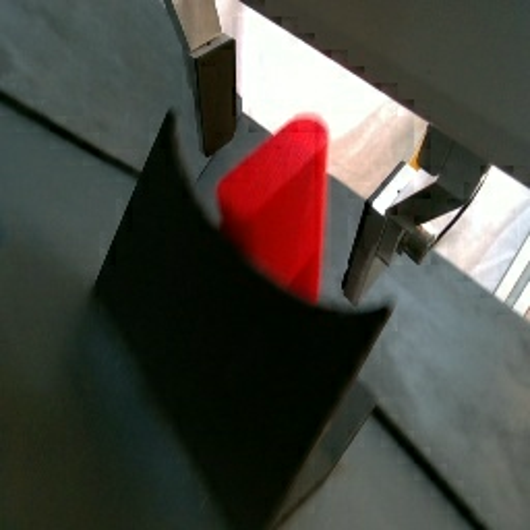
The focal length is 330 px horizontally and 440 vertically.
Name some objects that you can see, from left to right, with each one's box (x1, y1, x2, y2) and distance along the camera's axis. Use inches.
- black curved holder: [95, 114, 389, 530]; 4.4 in
- red plastic block: [217, 118, 327, 302]; 4.8 in

